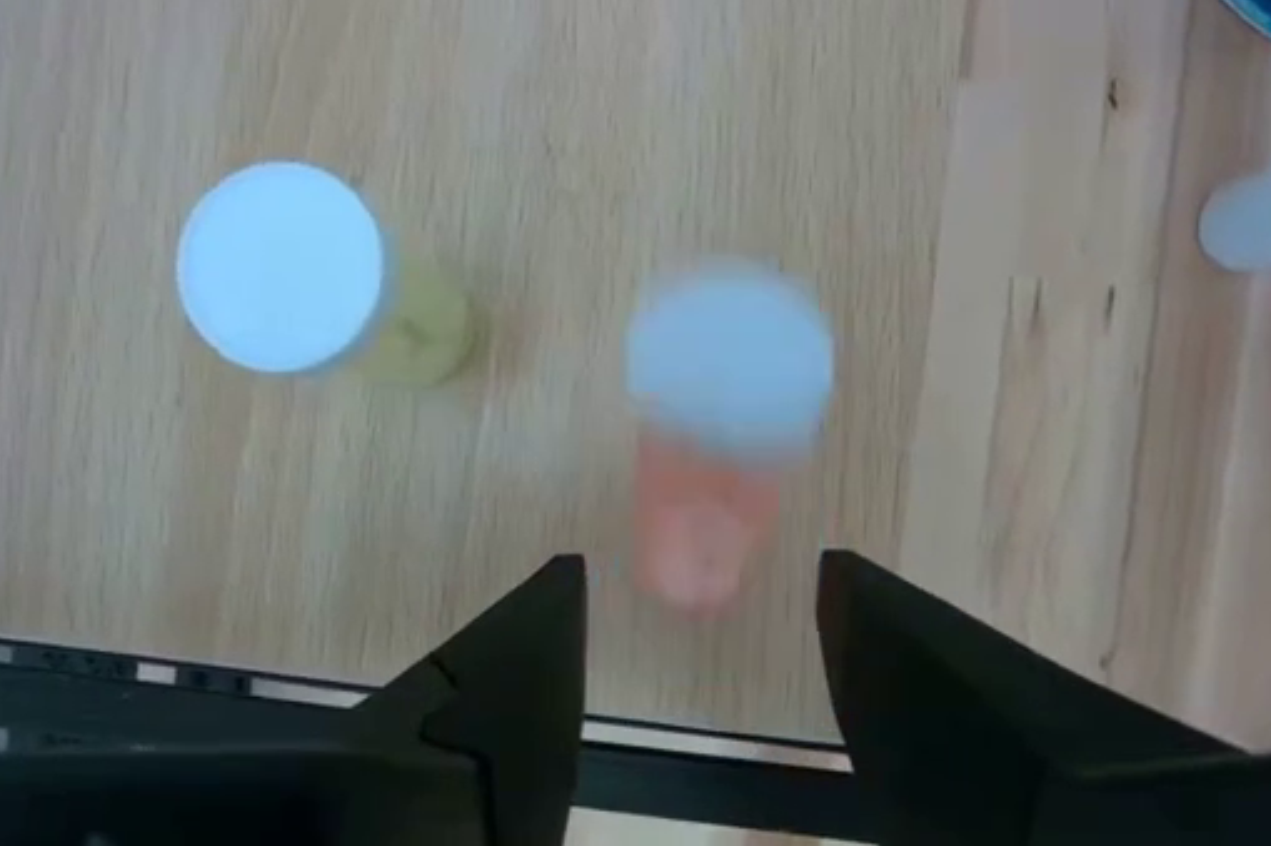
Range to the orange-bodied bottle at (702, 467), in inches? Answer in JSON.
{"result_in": 6.3}
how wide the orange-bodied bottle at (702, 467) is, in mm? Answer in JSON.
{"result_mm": 34}
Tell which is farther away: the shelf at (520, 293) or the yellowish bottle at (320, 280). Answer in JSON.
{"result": "shelf"}
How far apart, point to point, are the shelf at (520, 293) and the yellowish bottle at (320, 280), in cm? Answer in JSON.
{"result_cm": 6.3}
